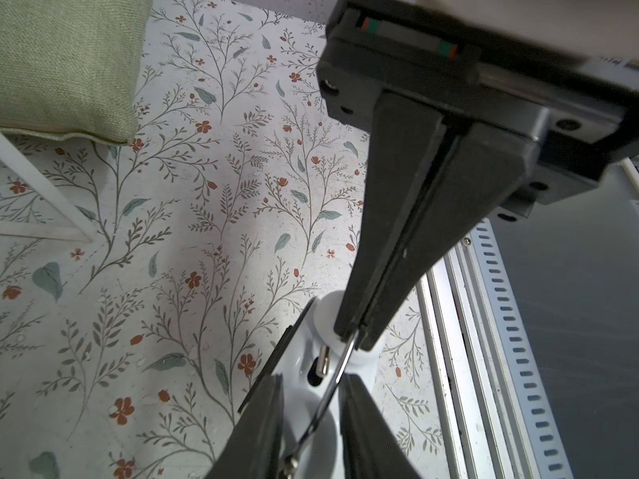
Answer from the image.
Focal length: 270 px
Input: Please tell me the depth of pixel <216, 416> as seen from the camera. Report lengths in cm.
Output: approx. 21.8 cm
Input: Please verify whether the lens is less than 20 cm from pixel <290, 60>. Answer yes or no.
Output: no
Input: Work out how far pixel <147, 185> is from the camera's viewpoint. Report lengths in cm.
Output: approx. 27.6 cm
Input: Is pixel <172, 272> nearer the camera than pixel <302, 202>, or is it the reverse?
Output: pixel <172, 272>
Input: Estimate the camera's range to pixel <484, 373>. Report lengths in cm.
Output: approx. 28.6 cm
